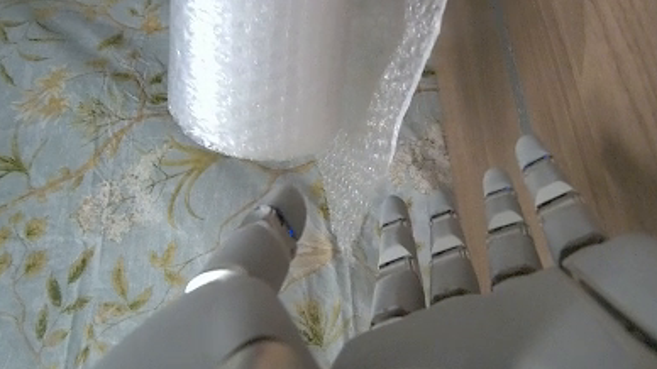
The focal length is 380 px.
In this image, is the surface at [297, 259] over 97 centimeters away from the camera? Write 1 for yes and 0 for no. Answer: 0
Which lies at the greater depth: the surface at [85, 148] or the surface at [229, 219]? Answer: The surface at [85, 148].
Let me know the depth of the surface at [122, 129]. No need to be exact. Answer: Approximately 65 centimeters.
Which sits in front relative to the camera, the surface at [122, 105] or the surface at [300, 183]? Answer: The surface at [300, 183].
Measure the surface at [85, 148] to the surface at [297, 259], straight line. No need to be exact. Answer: Approximately 37 centimeters.
